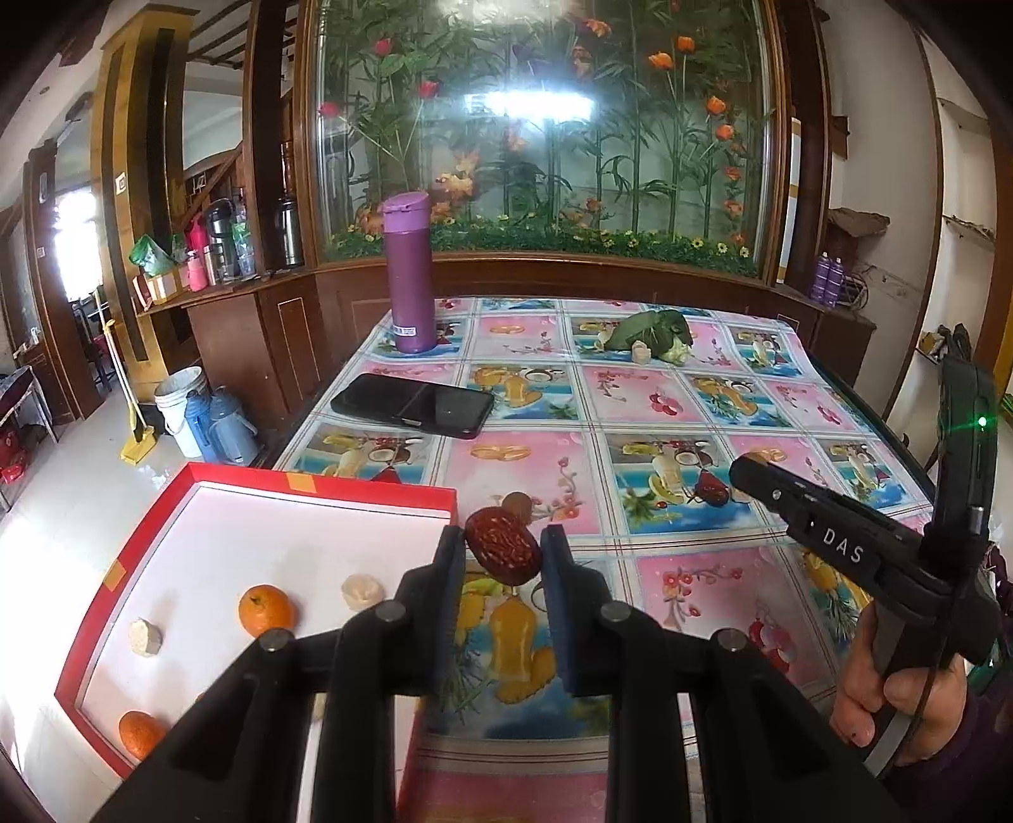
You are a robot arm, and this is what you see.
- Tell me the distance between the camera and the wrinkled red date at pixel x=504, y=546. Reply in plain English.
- Somewhere near 11.6 centimetres.
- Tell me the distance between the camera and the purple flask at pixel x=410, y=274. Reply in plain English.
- Somewhere near 47.2 centimetres.
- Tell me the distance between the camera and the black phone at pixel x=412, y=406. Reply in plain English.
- Somewhere near 39.5 centimetres.
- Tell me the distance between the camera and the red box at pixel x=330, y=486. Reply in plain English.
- Somewhere near 26.8 centimetres.
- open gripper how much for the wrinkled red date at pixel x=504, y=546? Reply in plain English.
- About 1.9 centimetres, judging by the image.
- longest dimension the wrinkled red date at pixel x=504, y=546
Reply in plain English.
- 2.7 centimetres or so.
